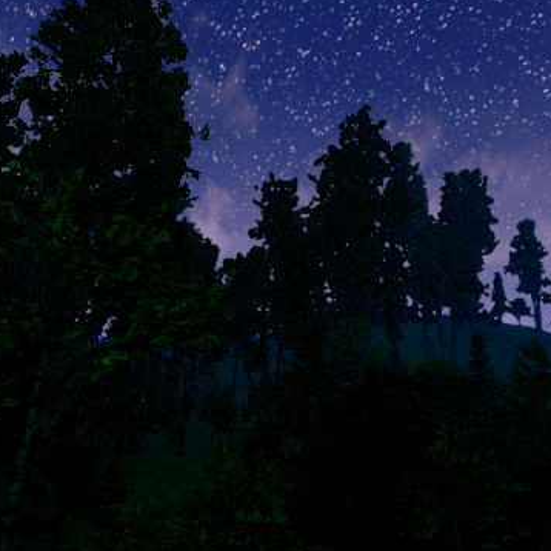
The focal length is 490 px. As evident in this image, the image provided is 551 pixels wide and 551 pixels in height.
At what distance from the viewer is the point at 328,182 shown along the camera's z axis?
73.3 metres

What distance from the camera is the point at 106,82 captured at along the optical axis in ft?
161

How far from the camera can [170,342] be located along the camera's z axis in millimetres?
15783

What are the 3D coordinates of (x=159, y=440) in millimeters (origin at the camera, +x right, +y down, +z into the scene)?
(-15952, 22593, 73456)

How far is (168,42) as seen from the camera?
55475mm

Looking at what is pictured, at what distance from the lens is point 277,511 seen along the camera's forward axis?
813 cm

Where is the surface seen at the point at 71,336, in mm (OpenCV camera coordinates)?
(-4503, 1289, 11558)

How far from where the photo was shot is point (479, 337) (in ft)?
241

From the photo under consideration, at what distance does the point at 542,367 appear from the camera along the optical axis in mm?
54584

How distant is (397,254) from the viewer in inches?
2922

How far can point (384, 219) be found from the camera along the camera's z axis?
7617 cm
